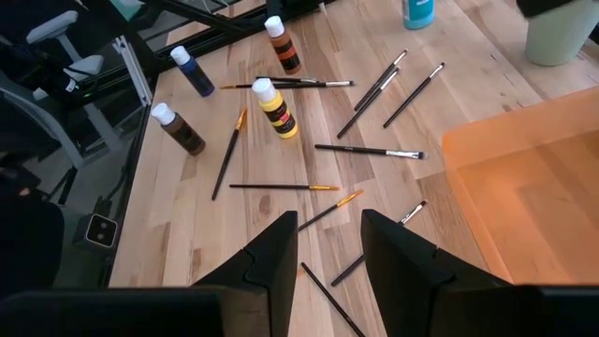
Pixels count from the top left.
Q: Where along the depth axis is the spot at pixel (569,155), counting from the camera?
A. 3.0 in B. 6.2 in C. 12.8 in
A: C. 12.8 in
Q: Checking: how far is the spot at pixel (334,224) from my camera right now?
A. 21.2 in B. 14.5 in C. 31.0 in D. 10.0 in
A: B. 14.5 in
Q: How far would I have to move to get from the spot at pixel (80,157) to the spot at pixel (550,183) in a straight line?
A. 153.1 in B. 95.8 in C. 244.8 in D. 59.9 in
A: D. 59.9 in
Q: What's the range from the camera to the spot at pixel (508,26)?
A. 17.8 in B. 84.0 in C. 38.7 in D. 182.3 in
A: A. 17.8 in
Q: Find the depth of the spot at pixel (80,157).
A. 49.5 in B. 72.8 in
A: A. 49.5 in
Q: Where along the depth axis is the spot at pixel (318,68), counting from the camera?
A. 9.9 in B. 4.6 in C. 45.7 in D. 21.2 in
A: D. 21.2 in
